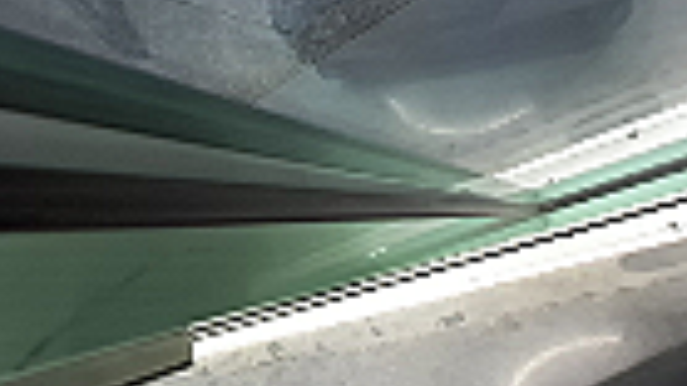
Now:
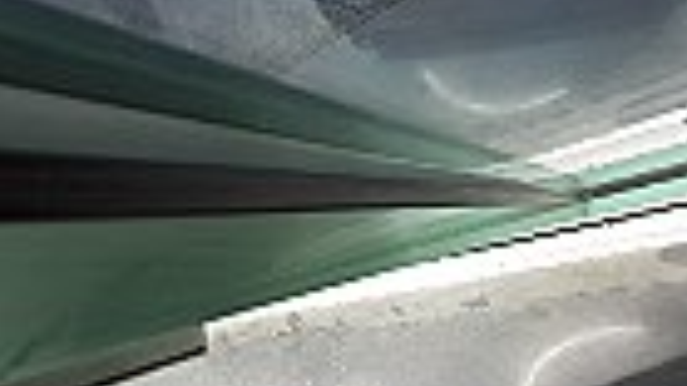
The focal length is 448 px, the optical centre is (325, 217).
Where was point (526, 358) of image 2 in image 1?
[505, 371]
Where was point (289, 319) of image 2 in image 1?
[269, 348]
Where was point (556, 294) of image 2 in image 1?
[526, 306]
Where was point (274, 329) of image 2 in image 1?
[254, 358]
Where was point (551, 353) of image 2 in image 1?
[528, 365]
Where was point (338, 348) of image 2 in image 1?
[320, 374]
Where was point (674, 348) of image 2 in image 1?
[641, 352]
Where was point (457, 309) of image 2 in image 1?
[433, 327]
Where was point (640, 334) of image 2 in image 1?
[608, 339]
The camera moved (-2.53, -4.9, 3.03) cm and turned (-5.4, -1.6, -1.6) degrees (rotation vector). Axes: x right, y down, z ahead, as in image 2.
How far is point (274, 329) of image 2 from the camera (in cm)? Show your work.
Same point in image 1: (254, 358)
Lens distortion: small
Corrected for the turn = (254, 358) rotated by (5.4, 1.6, 1.6) degrees = (265, 311)
Parallax in y = 311 - 329 = -18 px
Pixels from centre = 311 - 217 = 94 px
Depth = (focal length * move down - pixels from centre * move ahead) / parallax = (448 * (-4.9) - 94 * 3.03) / (-18) = (-2195.2 - 284.82) / (-18) = -2480.02 / (-18) = 137.8 cm
